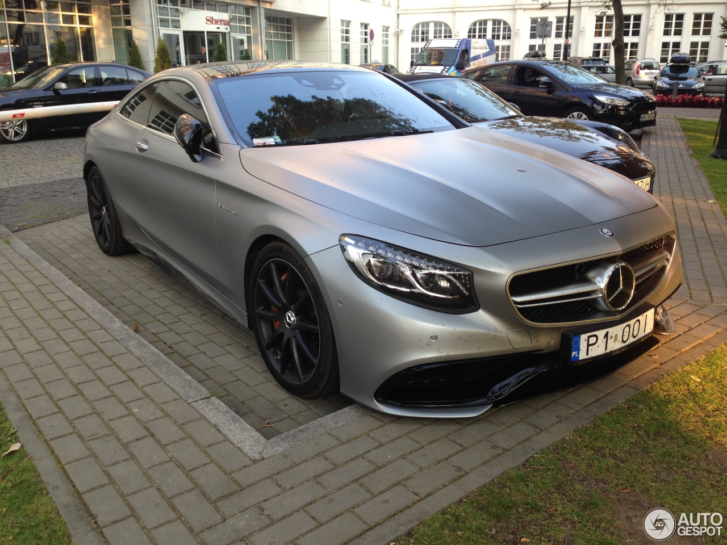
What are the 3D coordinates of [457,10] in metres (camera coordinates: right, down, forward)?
(9.80, -27.34, 68.50)

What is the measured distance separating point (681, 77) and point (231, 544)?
1413 inches

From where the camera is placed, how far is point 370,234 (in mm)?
2916

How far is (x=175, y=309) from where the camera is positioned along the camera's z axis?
4.80 meters

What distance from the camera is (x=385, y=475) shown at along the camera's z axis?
2.74 meters

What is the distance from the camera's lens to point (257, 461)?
2848mm

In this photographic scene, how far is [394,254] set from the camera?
2850 mm

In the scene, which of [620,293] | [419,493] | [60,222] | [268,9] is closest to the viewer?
[419,493]

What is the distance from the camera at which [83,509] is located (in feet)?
8.37

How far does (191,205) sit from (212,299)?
0.60 m

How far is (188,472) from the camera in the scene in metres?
2.78

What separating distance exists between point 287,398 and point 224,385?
0.40m

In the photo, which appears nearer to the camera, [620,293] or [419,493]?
[419,493]

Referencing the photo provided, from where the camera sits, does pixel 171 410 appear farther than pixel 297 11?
No

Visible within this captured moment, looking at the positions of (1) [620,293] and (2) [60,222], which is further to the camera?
(2) [60,222]

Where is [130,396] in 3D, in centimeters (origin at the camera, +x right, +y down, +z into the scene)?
(-122, 65, 343)

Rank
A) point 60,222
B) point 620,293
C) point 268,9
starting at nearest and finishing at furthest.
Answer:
point 620,293 < point 60,222 < point 268,9

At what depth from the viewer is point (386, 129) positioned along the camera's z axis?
4270 mm

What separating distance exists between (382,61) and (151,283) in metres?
48.2

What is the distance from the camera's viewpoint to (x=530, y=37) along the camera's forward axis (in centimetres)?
6650

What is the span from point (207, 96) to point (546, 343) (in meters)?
2.61

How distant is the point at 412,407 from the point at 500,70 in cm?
1239

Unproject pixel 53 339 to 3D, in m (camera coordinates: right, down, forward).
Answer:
(-1.96, 0.42, 4.14)
